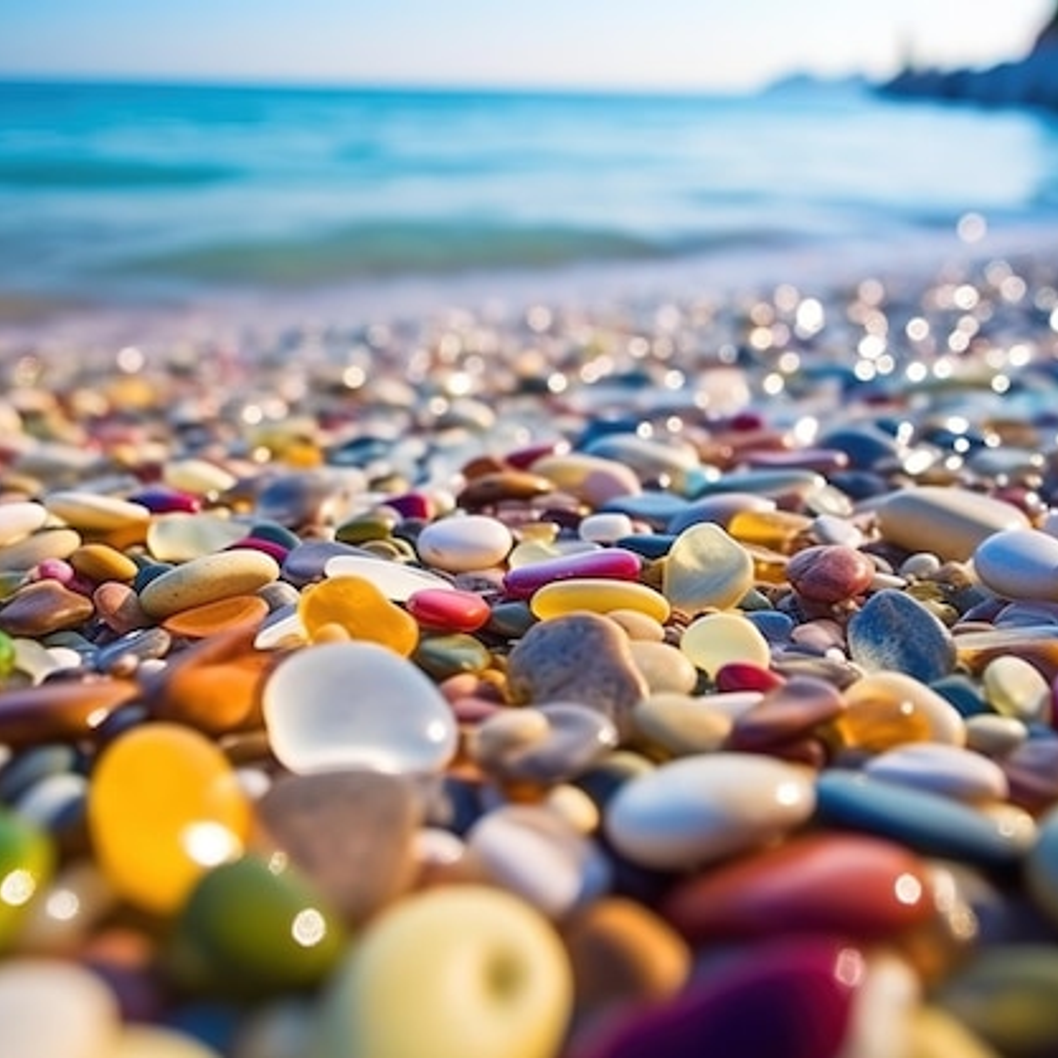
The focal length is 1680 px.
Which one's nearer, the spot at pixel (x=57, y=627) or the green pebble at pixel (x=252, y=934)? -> The green pebble at pixel (x=252, y=934)
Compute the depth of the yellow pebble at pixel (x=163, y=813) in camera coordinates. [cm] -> 19.9 cm
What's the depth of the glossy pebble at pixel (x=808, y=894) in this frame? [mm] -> 183 mm
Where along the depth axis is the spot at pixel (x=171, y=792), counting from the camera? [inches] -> 8.0 in
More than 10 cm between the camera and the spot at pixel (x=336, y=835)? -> Yes
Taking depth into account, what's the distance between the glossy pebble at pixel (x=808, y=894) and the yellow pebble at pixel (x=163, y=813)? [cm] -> 7.6 cm
